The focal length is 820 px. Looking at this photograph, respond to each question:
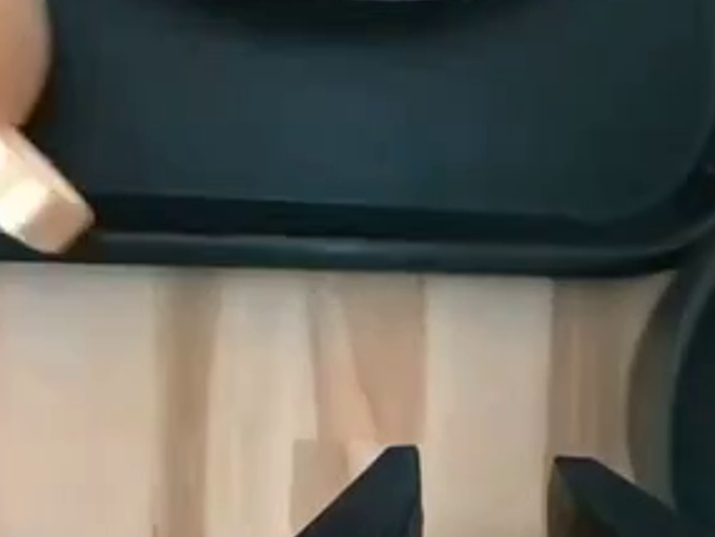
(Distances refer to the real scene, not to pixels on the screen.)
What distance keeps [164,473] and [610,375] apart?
0.160 meters

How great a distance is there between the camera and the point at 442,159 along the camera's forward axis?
27.7cm

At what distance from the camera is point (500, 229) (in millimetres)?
272

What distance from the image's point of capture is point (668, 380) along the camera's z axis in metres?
0.221

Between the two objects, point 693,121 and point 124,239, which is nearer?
point 124,239

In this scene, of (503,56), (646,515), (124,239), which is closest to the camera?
(646,515)

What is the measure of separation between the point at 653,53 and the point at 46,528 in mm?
259

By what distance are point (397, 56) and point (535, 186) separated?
64mm

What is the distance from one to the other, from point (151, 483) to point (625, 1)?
230 millimetres

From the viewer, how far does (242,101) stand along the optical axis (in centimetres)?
26.6

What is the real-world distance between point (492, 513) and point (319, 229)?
0.386ft

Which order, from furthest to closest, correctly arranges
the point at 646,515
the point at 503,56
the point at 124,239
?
the point at 503,56 > the point at 124,239 > the point at 646,515

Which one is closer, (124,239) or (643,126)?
(124,239)

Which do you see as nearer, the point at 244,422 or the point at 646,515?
the point at 646,515

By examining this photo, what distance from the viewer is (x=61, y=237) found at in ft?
0.676

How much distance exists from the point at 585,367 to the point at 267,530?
126 millimetres

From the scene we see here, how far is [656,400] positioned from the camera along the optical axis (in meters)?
0.225

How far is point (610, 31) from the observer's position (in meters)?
0.288

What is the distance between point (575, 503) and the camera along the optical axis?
87mm

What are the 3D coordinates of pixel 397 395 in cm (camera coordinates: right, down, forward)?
(1.4, 4.4, 27.6)

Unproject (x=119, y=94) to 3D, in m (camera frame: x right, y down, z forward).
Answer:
(-0.072, -0.052, 0.259)

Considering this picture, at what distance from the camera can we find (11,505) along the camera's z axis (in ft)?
0.828

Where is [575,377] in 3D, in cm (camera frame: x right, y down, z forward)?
(7.9, 4.0, 28.8)
